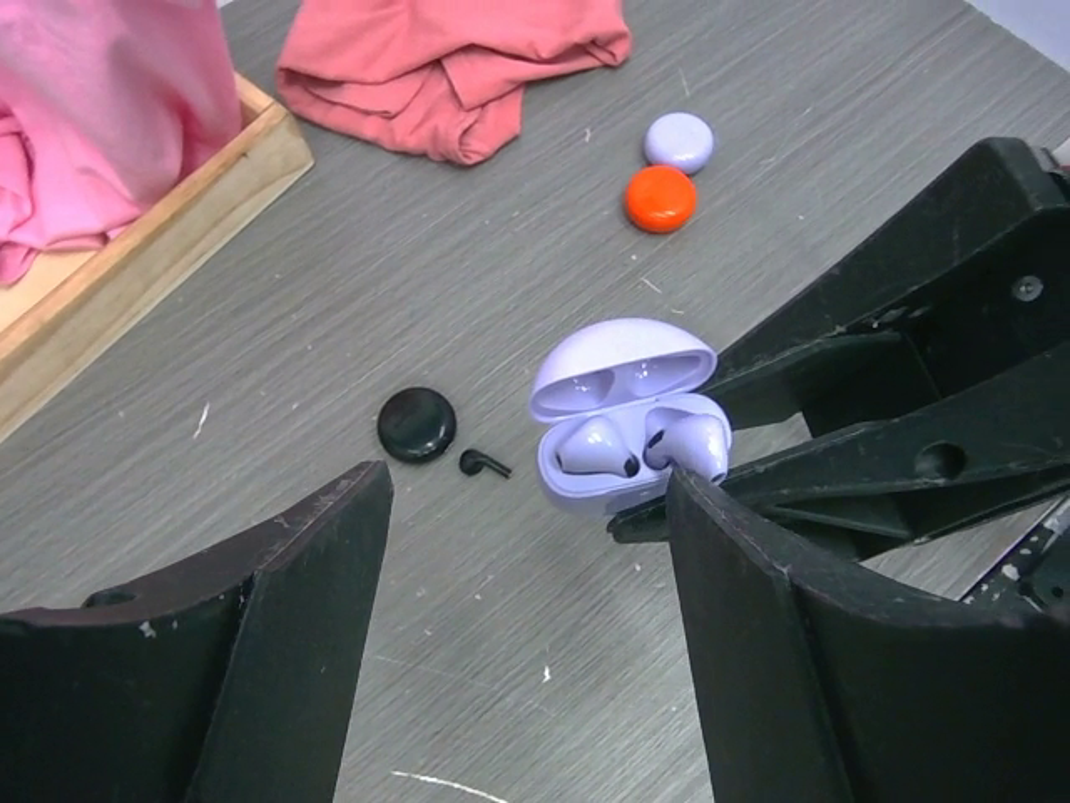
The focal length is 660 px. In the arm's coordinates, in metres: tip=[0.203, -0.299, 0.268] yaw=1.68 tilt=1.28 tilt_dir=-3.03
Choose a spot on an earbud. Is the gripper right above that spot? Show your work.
Earbud: pixel (596, 450)
Where the gripper would land: (535, 601)
Gap right in the picture ≈ 0.017 m
Gap up in the picture ≈ 0.006 m
Picture right, in the arm's axes = (cos(yaw), sin(yaw)) = (cos(1.68), sin(1.68)) = (-0.109, 0.994)
Picture up, in the arm's axes = (-sin(yaw), cos(yaw)) = (-0.994, -0.109)
Move = gap right × picture right + gap up × picture up = 0.017 × (-0.109, 0.994) + 0.006 × (-0.994, -0.109) = (-0.008, 0.016) m
New position = tip + move = (0.203, -0.299) + (-0.008, 0.016) = (0.195, -0.283) m
Distance to move = √((-0.008)² + 0.016²) = 0.018 m
Lined up (within 0.02 m)? 0.018 < 0.02, so yes
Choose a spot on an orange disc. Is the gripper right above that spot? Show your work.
Orange disc: pixel (659, 196)
Where the gripper would land: (535, 601)
Gap right in the picture ≈ 0.084 m
Gap up in the picture ≈ 0.263 m
Picture right, in the arm's axes = (cos(yaw), sin(yaw)) = (cos(1.68), sin(1.68)) = (-0.109, 0.994)
Picture up, in the arm's axes = (-sin(yaw), cos(yaw)) = (-0.994, -0.109)
Move = gap right × picture right + gap up × picture up = 0.084 × (-0.109, 0.994) + 0.263 × (-0.994, -0.109) = (-0.271, 0.055) m
New position = tip + move = (0.203, -0.299) + (-0.271, 0.055) = (-0.068, -0.244) m
Distance to move = √((-0.271)² + 0.055²) = 0.277 m
Lined up (within 0.02 m)? 0.277 ≥ 0.02, so no
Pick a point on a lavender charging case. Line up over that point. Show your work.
Lavender charging case: pixel (619, 368)
Where the gripper would land: (535, 601)
Gap right in the picture ≈ 0.022 m
Gap up in the picture ≈ 0.023 m
Picture right, in the arm's axes = (cos(yaw), sin(yaw)) = (cos(1.68), sin(1.68)) = (-0.109, 0.994)
Picture up, in the arm's axes = (-sin(yaw), cos(yaw)) = (-0.994, -0.109)
Move = gap right × picture right + gap up × picture up = 0.022 × (-0.109, 0.994) + 0.023 × (-0.994, -0.109) = (-0.025, 0.019) m
New position = tip + move = (0.203, -0.299) + (-0.025, 0.019) = (0.178, -0.280) m
Distance to move = √((-0.025)² + 0.019²) = 0.031 m
Lined up to begin with (within 0.02 m)? 0.031 ≥ 0.02, so no
